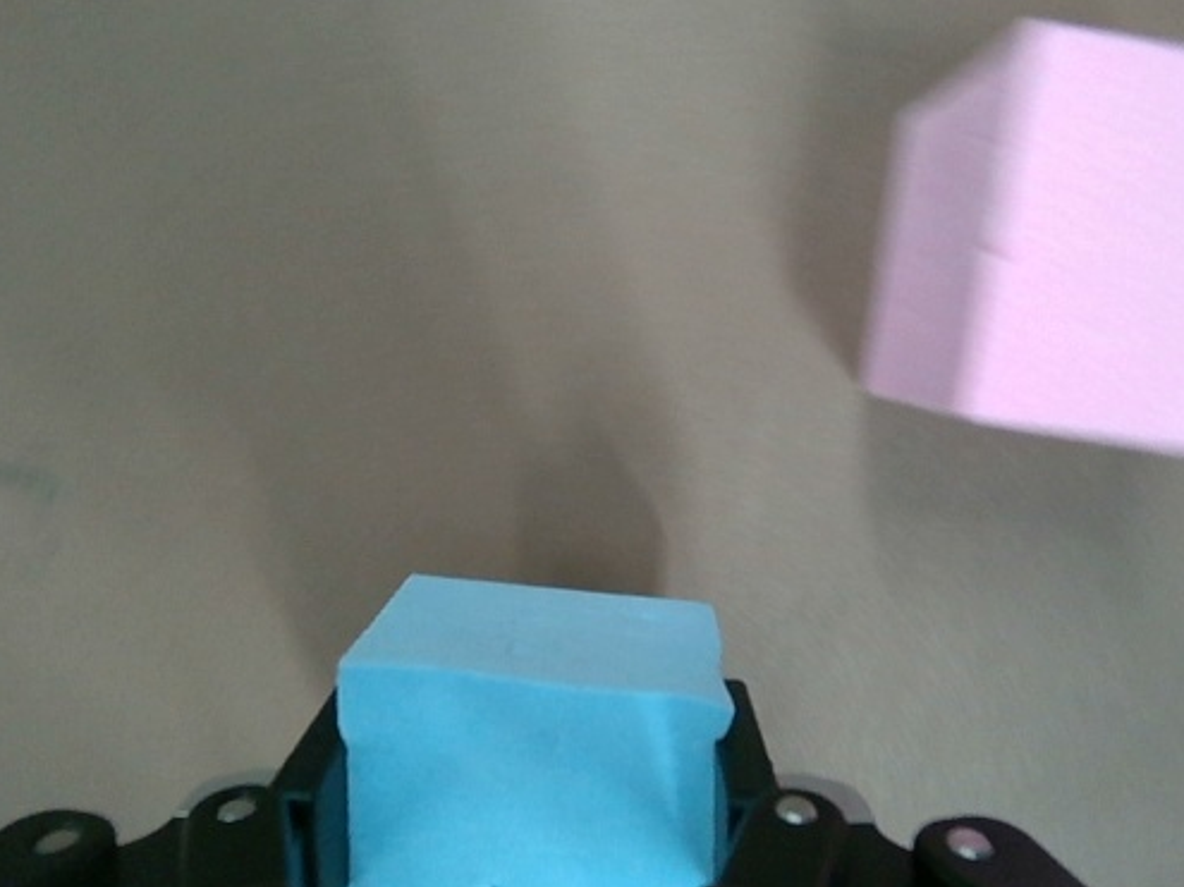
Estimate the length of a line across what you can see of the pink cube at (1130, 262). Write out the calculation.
Actual span ≈ 5.9 cm
Edges: (1103, 442), (1163, 44)
Apparent span = √((1163 − 1103)² + (442 − 44)²) = 402 px
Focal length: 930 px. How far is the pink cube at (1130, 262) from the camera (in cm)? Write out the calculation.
Depth = focal length × actual span / apparent span = 930 × 5.9 / 402 = 13.6 cm
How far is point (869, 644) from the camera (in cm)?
20.7
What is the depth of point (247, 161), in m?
0.200
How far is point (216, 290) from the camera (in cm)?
20.2
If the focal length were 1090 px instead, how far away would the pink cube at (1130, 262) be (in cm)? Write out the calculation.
Depth = focal length × actual span / apparent span = 1090 × 5.9 / 402 = 16.0 cm
